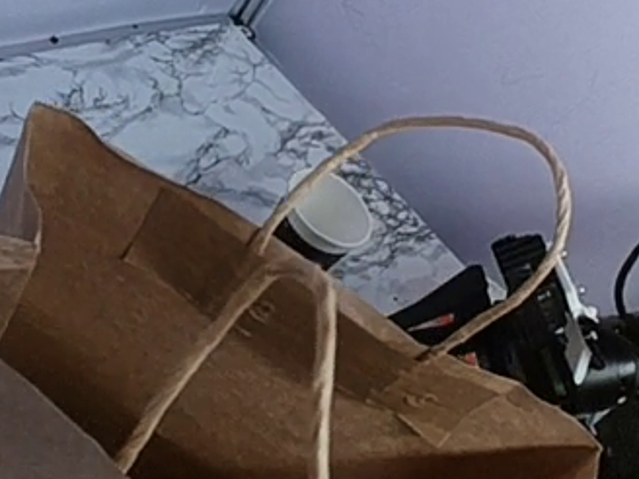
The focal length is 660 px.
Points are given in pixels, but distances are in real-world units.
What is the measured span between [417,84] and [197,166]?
350 mm

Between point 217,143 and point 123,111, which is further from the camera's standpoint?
point 217,143

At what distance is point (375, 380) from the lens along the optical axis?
0.707 feet

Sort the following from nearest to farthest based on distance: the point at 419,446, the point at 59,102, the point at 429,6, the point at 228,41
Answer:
the point at 419,446, the point at 59,102, the point at 429,6, the point at 228,41

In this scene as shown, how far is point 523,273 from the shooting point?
289mm

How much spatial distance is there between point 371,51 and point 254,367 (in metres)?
0.742

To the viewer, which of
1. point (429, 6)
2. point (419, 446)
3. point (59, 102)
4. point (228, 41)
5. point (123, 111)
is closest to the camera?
point (419, 446)

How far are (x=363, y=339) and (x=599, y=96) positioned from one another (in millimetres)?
663

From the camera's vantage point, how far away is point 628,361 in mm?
338

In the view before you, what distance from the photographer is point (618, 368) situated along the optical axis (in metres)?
0.336

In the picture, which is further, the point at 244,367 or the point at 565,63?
the point at 565,63

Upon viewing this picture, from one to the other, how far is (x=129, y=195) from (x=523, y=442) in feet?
0.519

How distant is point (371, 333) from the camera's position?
0.208 metres

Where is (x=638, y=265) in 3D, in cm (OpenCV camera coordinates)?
(41.3, 3.8, 78.8)

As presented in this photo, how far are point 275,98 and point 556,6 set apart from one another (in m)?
0.382

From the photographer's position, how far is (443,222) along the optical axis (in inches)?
36.28

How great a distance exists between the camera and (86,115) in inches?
25.51

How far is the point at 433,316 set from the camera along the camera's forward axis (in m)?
0.383

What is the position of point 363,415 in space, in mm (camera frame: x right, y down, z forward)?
(15, 61, 222)

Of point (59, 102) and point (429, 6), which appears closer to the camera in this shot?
point (59, 102)

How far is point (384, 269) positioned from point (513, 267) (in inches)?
18.24

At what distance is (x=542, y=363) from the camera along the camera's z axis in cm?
32.8

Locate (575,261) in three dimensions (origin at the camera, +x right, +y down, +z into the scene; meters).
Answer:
(0.342, 0.032, 0.836)
